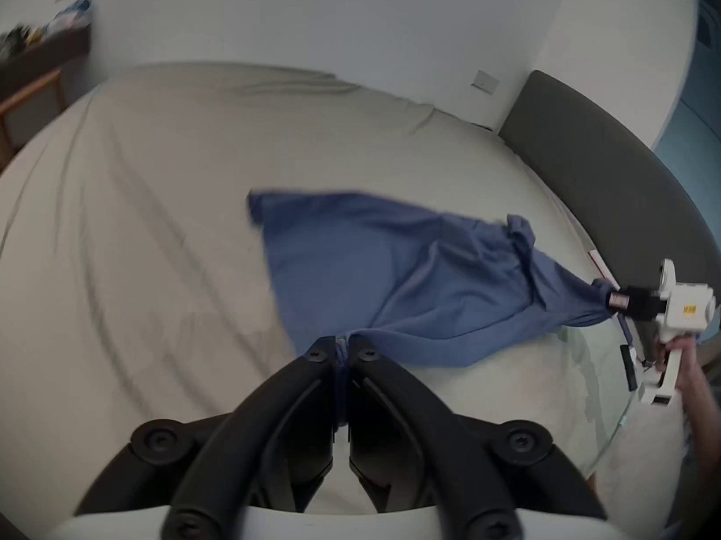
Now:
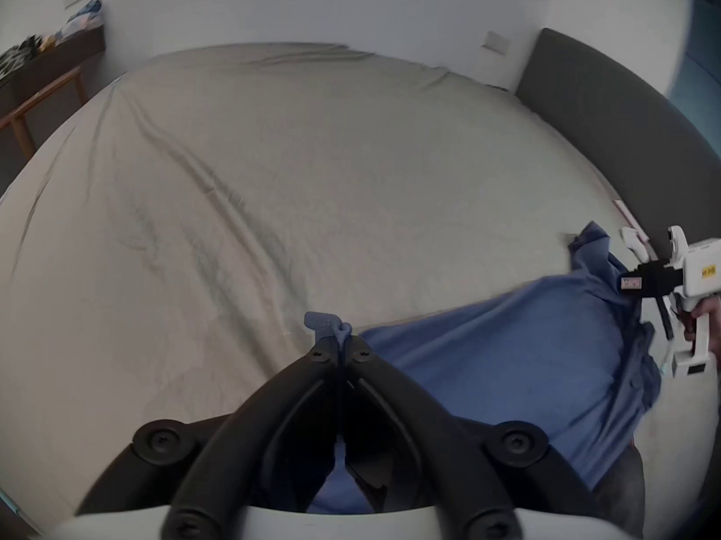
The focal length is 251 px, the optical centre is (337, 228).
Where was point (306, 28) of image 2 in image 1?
[295, 52]
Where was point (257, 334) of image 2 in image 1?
hidden
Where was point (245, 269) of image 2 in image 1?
[226, 369]
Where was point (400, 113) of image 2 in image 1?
[385, 166]
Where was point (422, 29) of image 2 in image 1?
[413, 63]
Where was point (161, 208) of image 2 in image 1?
[131, 284]
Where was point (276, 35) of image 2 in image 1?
[263, 56]
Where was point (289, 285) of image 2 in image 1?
hidden
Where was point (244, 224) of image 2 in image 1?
[221, 315]
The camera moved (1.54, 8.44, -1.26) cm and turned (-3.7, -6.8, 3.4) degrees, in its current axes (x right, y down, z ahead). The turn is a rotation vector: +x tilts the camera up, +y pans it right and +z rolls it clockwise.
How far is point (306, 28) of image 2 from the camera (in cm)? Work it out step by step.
Same point in image 1: (295, 52)
Lens distortion: too large to triangulate
Estimated depth ≈ 87.6 cm
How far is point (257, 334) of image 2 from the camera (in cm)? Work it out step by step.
Same point in image 1: hidden, so can't triangulate
Estimated depth ≈ 18.9 cm
